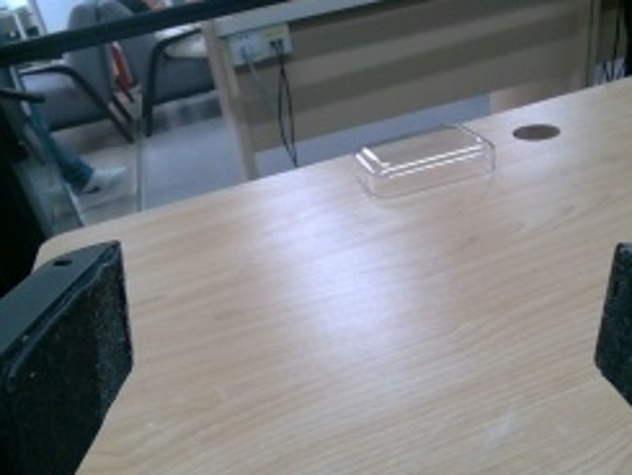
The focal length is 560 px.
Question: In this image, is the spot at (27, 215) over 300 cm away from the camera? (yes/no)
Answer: No.

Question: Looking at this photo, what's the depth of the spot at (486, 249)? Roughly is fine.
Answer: 44 cm.

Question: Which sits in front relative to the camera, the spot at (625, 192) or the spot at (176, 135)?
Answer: The spot at (625, 192).

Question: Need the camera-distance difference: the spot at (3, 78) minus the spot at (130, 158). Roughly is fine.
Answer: -109 cm.

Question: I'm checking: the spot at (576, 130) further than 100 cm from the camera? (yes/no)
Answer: No.

